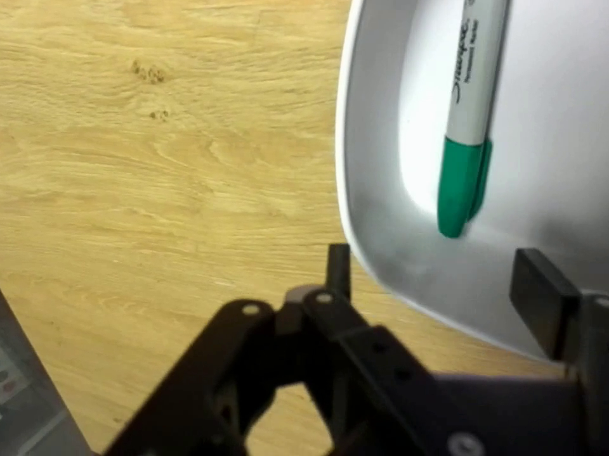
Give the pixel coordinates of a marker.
(467,114)
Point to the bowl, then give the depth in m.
(366,159), 0.203 m
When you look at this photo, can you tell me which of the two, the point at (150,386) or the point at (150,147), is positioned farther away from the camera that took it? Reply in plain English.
Checking the point at (150,386) against the point at (150,147), the farther from the camera turns out to be the point at (150,386).
